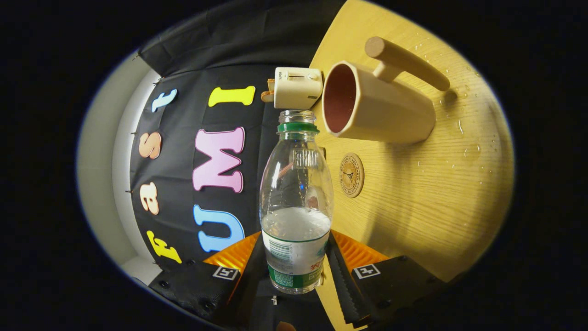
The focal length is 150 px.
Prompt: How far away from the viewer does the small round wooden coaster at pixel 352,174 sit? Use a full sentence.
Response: The range from the camera to the small round wooden coaster at pixel 352,174 is 29.2 centimetres.

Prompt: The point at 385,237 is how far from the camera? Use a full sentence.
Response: The range from the camera to the point at 385,237 is 18.1 centimetres.

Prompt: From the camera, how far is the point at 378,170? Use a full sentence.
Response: In camera coordinates, the point at 378,170 has a depth of 21.4 centimetres.

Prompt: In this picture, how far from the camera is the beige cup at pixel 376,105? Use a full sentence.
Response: The distance from the camera to the beige cup at pixel 376,105 is 8.8 centimetres.

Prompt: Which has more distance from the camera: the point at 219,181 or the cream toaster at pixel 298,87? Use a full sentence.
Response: Between the cream toaster at pixel 298,87 and the point at 219,181, the greater distance from the camera belongs to the point at 219,181.

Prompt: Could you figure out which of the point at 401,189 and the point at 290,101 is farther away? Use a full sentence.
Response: Measured from the camera, the farther of the point at 401,189 and the point at 290,101 is the point at 290,101.

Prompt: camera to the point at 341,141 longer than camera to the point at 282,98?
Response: No

